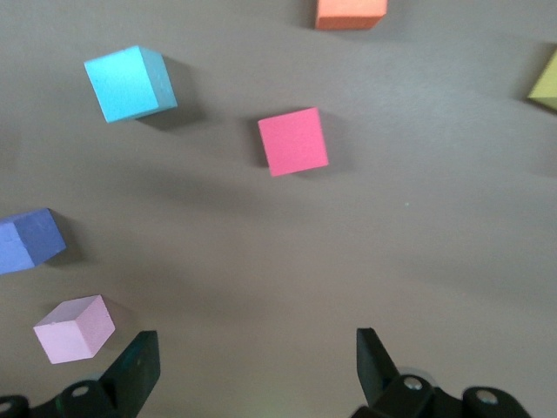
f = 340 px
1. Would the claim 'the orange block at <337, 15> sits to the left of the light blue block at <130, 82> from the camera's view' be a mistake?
yes
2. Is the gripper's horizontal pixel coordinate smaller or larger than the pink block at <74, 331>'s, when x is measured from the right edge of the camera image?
smaller
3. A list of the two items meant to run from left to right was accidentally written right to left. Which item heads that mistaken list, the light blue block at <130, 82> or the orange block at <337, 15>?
the orange block
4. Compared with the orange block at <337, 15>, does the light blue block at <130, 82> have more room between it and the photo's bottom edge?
no
